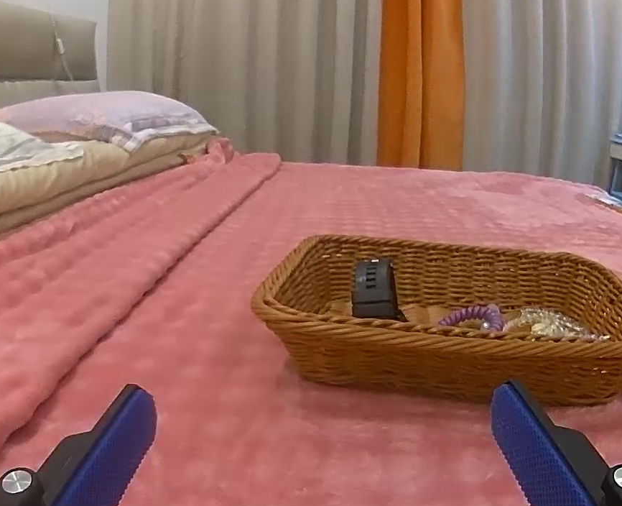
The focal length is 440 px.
So how far away from us is point x=529, y=146 in this picture?
[A] 4.3 meters [B] 9.3 meters [C] 2.0 meters [D] 20.3 meters
-> C
Estimate depth: point x=279, y=106.
[A] 1.0 meters [B] 2.0 meters [C] 4.1 meters [D] 0.5 meters
-> B
How much larger is the depth of point x=48, y=194 than that of point x=49, y=310 in metres?
-> 0.2 meters
Checking: how far is point x=529, y=146 from point x=322, y=41?
[A] 2.4 meters [B] 0.2 meters [C] 0.5 meters [D] 1.1 meters
-> D
Depth estimate for point x=527, y=168, please.
[A] 2.0 meters [B] 1.2 meters
-> A
Guess how far point x=322, y=41 is from the lens.
[A] 8.2 meters [B] 1.9 meters [C] 5.0 meters [D] 3.1 meters
-> B
what depth is point x=182, y=3 at
[A] 3.4 meters [B] 1.9 meters [C] 1.1 meters [D] 0.6 meters
-> B
